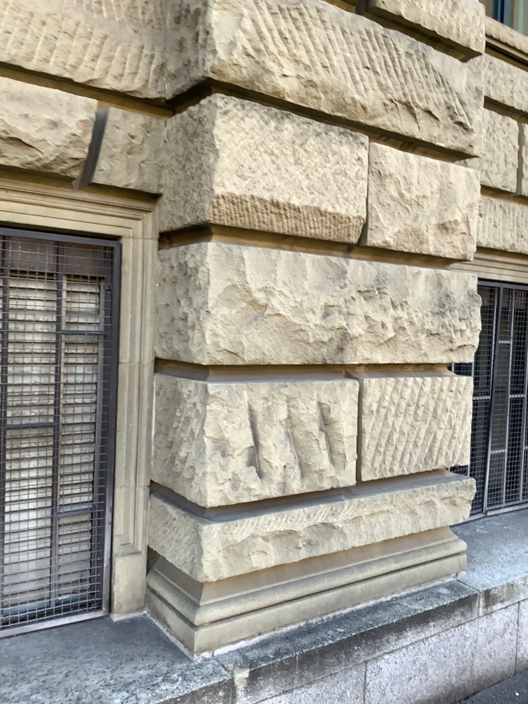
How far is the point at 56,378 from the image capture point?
2.49 metres

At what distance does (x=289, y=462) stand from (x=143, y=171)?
1.28 m

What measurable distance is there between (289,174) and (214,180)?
32 centimetres

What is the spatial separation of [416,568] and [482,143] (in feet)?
7.94

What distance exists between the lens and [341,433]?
2564mm

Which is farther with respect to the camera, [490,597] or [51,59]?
[490,597]

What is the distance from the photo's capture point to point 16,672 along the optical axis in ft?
6.85

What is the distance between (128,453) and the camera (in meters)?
2.56

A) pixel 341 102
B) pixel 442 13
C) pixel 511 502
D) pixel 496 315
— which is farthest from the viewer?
pixel 511 502

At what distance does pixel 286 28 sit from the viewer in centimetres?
229

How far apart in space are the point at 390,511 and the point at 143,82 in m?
2.06

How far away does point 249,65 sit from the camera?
2213 mm

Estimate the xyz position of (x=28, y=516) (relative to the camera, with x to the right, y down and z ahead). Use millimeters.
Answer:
(-948, 662, 2476)

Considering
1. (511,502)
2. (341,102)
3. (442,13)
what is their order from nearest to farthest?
(341,102) → (442,13) → (511,502)

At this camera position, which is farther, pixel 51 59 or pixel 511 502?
pixel 511 502

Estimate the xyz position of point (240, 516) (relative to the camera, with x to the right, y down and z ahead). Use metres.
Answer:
(-0.09, 0.62, 2.31)

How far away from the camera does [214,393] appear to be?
2.22m

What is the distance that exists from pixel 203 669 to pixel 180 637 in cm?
17

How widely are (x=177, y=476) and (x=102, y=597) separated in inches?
28.1

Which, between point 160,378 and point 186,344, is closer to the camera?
point 186,344

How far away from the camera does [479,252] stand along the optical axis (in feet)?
12.3

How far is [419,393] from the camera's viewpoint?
2851 mm

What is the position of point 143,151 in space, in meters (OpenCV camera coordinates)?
(-0.48, -0.79, 2.40)
